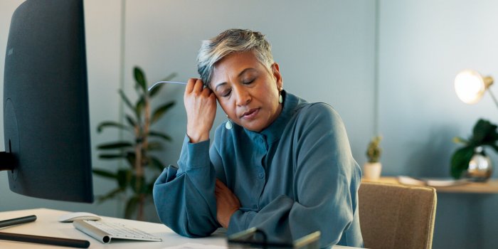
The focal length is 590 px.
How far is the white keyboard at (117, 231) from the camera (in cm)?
161.8
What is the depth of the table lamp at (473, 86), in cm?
346.7
